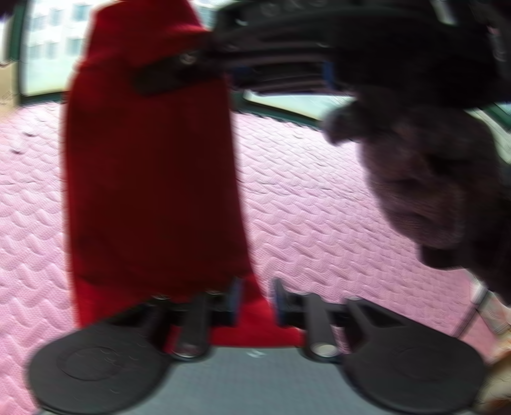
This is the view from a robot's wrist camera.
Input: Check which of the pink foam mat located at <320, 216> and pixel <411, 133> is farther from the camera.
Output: pink foam mat located at <320, 216>
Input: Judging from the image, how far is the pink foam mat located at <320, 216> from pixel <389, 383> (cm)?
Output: 29.7
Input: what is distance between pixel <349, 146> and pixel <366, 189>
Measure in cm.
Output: 23.0
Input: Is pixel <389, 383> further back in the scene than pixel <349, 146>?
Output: no
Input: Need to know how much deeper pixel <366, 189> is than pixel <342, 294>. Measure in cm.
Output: 20.6
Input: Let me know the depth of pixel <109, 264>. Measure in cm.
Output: 14.4
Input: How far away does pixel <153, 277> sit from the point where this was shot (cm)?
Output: 15.5
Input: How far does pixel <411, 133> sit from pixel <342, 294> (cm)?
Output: 21.3
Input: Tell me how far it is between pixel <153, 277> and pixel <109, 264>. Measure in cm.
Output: 3.5
